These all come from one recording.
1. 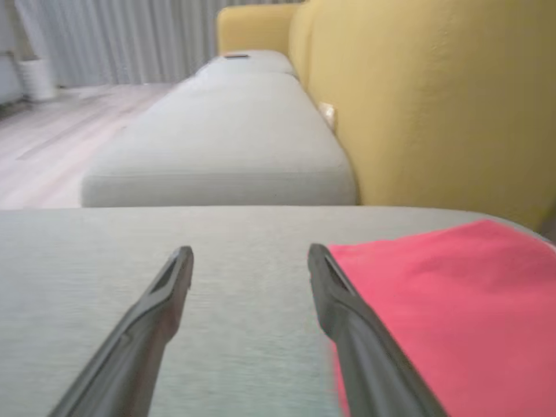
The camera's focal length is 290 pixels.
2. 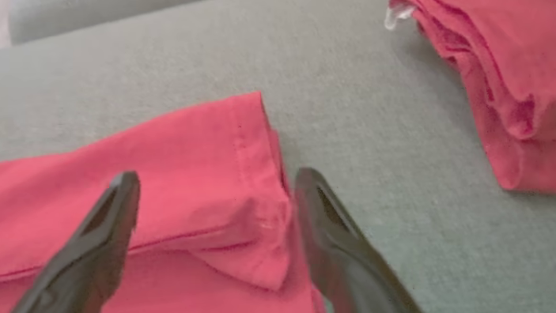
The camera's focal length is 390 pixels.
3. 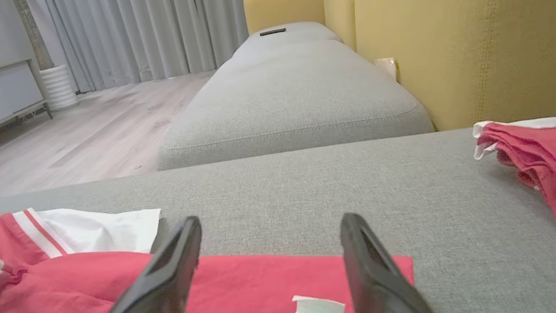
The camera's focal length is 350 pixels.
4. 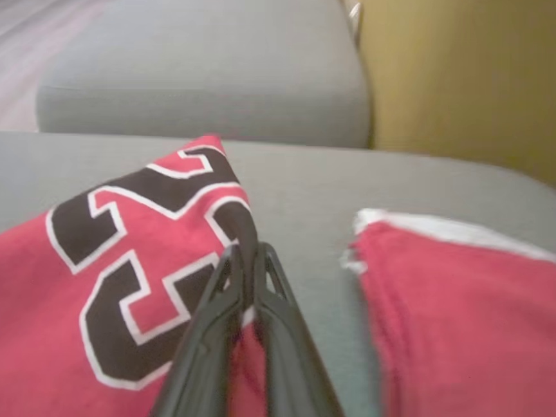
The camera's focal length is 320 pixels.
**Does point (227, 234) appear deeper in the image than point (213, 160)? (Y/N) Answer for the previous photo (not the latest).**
N.

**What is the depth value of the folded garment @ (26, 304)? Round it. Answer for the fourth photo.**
About 0.11 m.

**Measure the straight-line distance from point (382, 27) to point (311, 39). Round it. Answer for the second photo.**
About 0.05 m.

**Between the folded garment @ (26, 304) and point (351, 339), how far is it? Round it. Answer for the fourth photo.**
About 0.16 m.

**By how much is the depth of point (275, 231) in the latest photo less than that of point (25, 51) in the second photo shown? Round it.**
0.10 m.

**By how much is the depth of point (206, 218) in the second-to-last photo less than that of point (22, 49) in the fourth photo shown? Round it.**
1.03 m.

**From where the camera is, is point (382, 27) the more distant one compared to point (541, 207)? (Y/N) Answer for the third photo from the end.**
Y.

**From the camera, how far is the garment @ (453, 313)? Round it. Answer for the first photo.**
About 0.16 m.

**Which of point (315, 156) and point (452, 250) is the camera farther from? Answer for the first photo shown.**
Point (315, 156).

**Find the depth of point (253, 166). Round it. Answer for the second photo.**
About 0.18 m.

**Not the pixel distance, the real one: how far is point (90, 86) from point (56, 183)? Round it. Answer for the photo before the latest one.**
About 2.81 m.

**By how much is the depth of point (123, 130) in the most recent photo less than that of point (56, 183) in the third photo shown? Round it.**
1.03 m.

